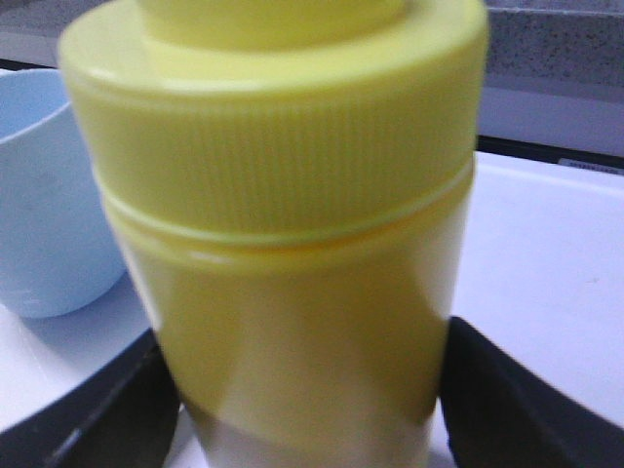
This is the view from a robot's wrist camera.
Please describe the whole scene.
A bottle with a ribbed yellow cap fills the middle of the view, with two dark gripper fingers on either side of it near the bottom. A pale blue cup is at the left on a smooth white surface. A speckled grey edge runs along the back.

depth from camera for pixel (34, 150)
Use meters. Digits only.
0.157

Give the depth of the bottle at pixel (292, 194) relative to the camera. Use meters. Digits only.
0.062

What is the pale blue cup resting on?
A white surface

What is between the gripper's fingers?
A bottle with a yellow cap

I'd like to know the distance between pixel (511, 321) and the bottle at pixel (292, 194). Use meters. Digits only.
0.195

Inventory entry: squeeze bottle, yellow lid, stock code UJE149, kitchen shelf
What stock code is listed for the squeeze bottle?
The stock code listed for the squeeze bottle is UJE149.

